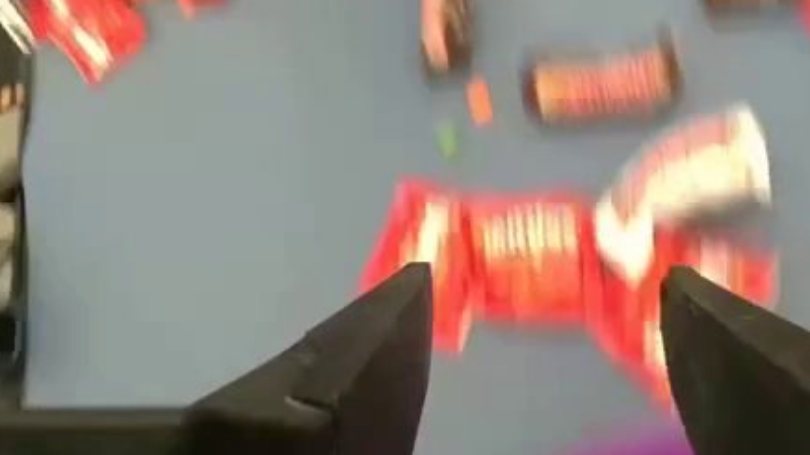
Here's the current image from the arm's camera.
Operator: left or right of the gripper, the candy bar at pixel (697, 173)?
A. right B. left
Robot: A
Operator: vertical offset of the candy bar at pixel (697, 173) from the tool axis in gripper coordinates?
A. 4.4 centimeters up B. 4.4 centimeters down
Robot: B
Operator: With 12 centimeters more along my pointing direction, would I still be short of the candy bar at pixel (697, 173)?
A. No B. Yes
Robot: B
